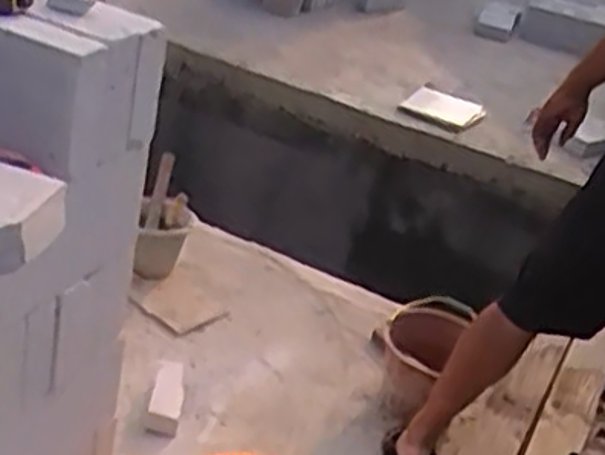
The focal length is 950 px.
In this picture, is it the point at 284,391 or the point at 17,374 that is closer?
the point at 17,374

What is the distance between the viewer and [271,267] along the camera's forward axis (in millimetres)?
2773

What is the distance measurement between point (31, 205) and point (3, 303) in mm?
250

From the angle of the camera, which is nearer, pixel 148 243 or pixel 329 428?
pixel 329 428

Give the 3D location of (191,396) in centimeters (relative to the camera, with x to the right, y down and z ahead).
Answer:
(-25.3, 38.6, 215.6)

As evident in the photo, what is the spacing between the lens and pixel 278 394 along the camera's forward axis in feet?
7.24

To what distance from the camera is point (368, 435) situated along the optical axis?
2.18 m

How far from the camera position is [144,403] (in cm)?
209.5

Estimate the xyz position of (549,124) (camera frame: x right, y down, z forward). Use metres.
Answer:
(0.504, -0.211, 1.984)

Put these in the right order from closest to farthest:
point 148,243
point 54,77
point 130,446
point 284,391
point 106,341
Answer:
1. point 54,77
2. point 106,341
3. point 130,446
4. point 284,391
5. point 148,243

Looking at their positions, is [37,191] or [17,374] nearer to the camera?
[37,191]

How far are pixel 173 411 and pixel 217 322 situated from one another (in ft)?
1.47

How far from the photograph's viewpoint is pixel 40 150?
4.615 feet

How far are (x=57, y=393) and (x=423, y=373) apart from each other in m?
0.92

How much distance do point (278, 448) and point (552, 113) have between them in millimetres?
921

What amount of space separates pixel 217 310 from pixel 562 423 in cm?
91.4

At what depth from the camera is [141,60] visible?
1.41 metres

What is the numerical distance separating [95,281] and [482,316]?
2.705 ft

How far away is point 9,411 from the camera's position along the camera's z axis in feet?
4.72

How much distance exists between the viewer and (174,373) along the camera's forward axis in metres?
2.20

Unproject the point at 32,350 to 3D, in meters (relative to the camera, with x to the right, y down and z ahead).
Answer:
(-0.414, 0.189, 1.437)

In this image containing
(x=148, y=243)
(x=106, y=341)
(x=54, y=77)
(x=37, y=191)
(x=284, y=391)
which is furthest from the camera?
(x=148, y=243)

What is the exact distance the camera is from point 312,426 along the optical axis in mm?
2154
